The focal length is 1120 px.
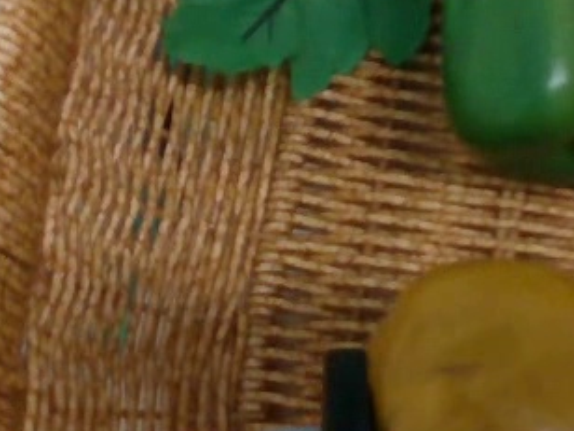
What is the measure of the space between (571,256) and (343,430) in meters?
0.118

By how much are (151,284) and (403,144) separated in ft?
0.231

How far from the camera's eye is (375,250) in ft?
0.893

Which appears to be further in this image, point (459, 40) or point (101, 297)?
point (101, 297)

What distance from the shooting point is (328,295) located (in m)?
0.272

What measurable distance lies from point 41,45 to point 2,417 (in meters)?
0.078

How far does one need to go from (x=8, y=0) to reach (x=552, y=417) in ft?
0.460

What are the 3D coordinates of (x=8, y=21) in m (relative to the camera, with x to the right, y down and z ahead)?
(-0.056, -0.039, 0.233)

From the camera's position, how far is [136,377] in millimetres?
259

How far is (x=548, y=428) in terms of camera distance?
0.512 feet

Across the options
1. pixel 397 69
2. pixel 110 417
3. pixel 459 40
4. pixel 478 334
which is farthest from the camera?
pixel 397 69

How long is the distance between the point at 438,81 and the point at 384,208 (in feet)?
0.114

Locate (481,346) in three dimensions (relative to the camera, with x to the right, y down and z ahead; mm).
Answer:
(30, 20, 170)

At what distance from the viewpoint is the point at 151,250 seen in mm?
264

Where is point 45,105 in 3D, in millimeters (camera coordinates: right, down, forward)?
(-51, -23, 241)

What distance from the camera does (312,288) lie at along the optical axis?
0.895 feet

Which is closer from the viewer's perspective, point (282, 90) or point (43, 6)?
point (43, 6)

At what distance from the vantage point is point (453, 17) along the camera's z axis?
227mm

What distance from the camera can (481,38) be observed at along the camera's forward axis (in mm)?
222

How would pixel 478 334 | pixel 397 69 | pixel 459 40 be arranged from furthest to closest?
pixel 397 69 → pixel 459 40 → pixel 478 334

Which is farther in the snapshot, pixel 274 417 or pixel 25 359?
pixel 274 417

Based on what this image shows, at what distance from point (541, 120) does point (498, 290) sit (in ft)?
0.167

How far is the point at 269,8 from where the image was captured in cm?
28.4
